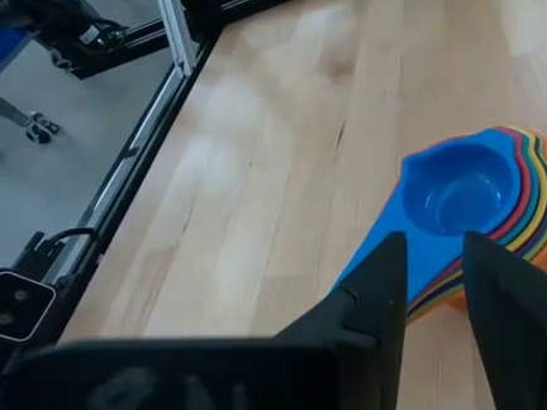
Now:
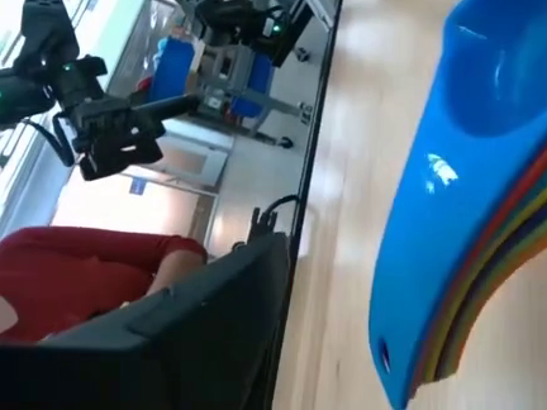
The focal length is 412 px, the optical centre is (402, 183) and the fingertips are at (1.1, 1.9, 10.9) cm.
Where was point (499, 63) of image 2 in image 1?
[429, 194]
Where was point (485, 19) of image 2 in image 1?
[428, 169]
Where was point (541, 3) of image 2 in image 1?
[458, 173]
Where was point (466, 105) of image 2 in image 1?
[413, 211]
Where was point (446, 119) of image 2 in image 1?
[407, 217]
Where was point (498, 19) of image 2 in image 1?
[435, 173]
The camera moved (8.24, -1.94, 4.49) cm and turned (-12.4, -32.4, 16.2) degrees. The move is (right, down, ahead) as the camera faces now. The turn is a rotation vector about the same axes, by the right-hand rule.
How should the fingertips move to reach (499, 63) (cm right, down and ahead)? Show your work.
Match in image 1: (429, 194)
Lens distortion: small
Without the rotation = (429, 194) rotated by (12.4, 32.4, -16.2) degrees = (692, 44)
Disparity in x = 692 - 499 = 193 px
Pixels from centre = 692 - 402 = 290 px
Depth = (focal length × move right - pixels from centre × move ahead) / disparity = (412 × 8.24 - 290 × 4.49) / 193 = (3394.88 - 1302.1) / 193 = 2092.78 / 193 = 10.8 cm
Right of the camera = (x - centre x) × depth / focal length = (499 - 402) × 10.8 / 412 = 2.5 cm
Down from the camera = (y - centre y) × depth / focal length = (63 - 183) × 10.8 / 412 = -3.1 cm
From the fingertips = (right, down, depth) - fingertips = (2.5, -3.1, 10.8) - (1.1, 1.9, 10.9) = (1.4, -5.0, -0.1) cm
Between the fingers? no
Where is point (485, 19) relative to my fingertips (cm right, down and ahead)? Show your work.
Match in image 1: (428, 169)
Lens distortion: small
Without the rotation = (428, 169) rotated by (12.4, 32.4, -16.2) degrees = (683, 14)
Disparity in x = 683 - 485 = 198 px
Pixels from centre = 683 - 402 = 281 px
Depth = (focal length × move right - pixels from centre × move ahead) / disparity = (412 × 8.24 - 281 × 4.49) / 198 = (3394.88 - 1261.69) / 198 = 2133.19 / 198 = 10.8 cm
Right of the camera = (x - centre x) × depth / focal length = (485 - 402) × 10.8 / 412 = 2.2 cm
Down from the camera = (y - centre y) × depth / focal length = (19 - 183) × 10.8 / 412 = -4.3 cm
From the fingertips = (right, down, depth) - fingertips = (2.2, -4.3, 10.8) - (1.1, 1.9, 10.9) = (1.1, -6.2, -0.1) cm
Between the fingers? no
